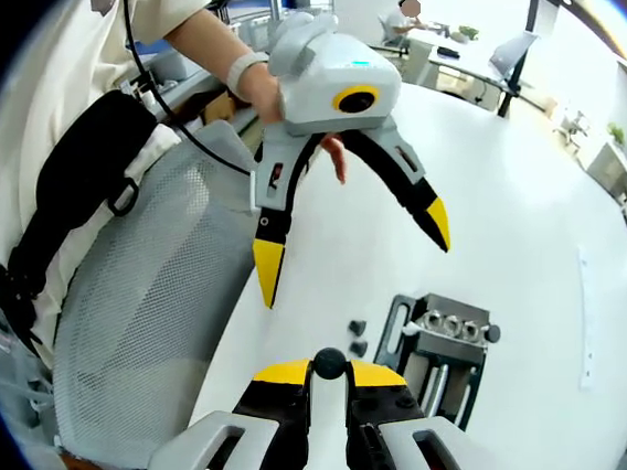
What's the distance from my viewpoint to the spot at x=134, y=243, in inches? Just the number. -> 7.7
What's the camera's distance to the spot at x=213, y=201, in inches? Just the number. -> 10.7
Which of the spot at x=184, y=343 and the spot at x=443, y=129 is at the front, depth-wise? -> spot at x=184, y=343
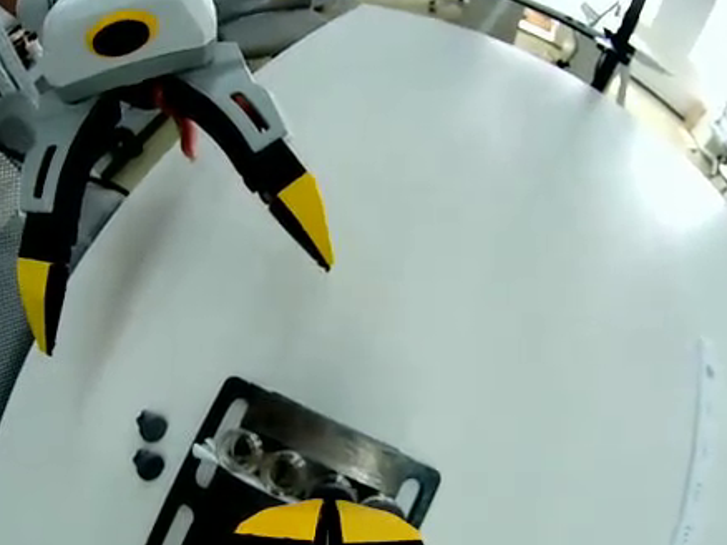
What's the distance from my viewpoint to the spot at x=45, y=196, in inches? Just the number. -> 4.1
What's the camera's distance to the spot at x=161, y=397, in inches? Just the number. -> 7.1
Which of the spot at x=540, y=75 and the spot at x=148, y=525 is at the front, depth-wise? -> spot at x=148, y=525
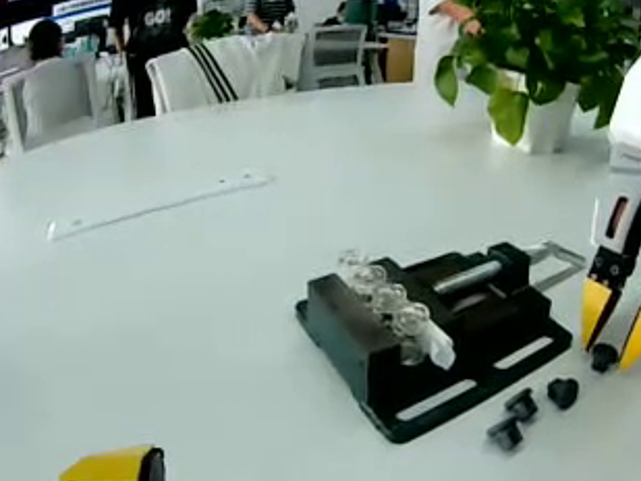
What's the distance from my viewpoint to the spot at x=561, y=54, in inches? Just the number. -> 19.4
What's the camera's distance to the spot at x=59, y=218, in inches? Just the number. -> 20.0
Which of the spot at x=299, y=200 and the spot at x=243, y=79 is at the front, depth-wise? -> spot at x=299, y=200
